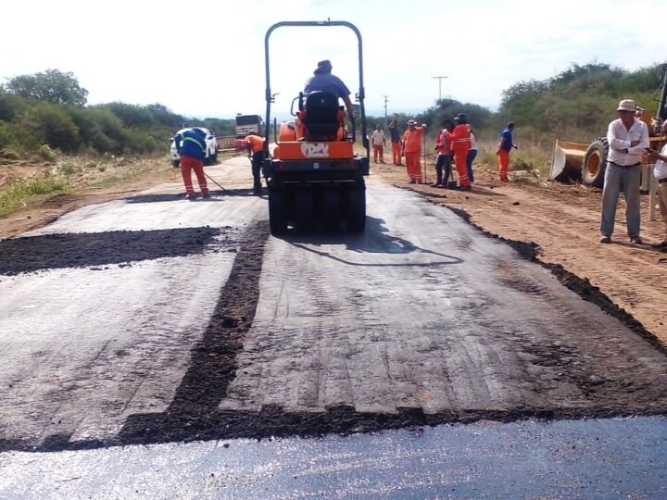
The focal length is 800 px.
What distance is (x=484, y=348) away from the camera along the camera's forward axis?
5.79 metres

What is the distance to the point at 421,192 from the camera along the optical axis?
1766 cm

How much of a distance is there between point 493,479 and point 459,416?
751 mm

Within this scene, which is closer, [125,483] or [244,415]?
[125,483]

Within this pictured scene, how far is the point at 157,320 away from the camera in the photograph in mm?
6684

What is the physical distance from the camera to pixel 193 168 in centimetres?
1662

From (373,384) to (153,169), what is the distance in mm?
27666

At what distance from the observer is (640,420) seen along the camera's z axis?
4613mm

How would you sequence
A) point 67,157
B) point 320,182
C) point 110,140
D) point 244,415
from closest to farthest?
point 244,415
point 320,182
point 67,157
point 110,140

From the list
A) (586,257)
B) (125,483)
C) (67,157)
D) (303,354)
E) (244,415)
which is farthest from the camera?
(67,157)

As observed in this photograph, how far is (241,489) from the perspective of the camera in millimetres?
3912

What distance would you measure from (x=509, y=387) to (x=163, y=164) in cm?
3255

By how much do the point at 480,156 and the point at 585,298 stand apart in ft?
81.7

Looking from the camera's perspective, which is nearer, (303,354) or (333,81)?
(303,354)

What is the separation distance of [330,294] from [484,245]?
3.22 meters

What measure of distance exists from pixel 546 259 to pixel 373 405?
16.0 ft

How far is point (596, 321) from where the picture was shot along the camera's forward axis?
640 centimetres

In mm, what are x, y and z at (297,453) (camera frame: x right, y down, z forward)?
(-191, 1089, 4277)

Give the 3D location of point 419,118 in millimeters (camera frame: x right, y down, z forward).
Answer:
(7632, -11757, 71125)

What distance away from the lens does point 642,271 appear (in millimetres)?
8500

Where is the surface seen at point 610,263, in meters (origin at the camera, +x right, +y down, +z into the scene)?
(3.11, 0.15, 8.97)

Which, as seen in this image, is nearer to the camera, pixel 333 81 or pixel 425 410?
pixel 425 410

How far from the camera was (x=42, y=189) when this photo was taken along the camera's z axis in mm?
21359
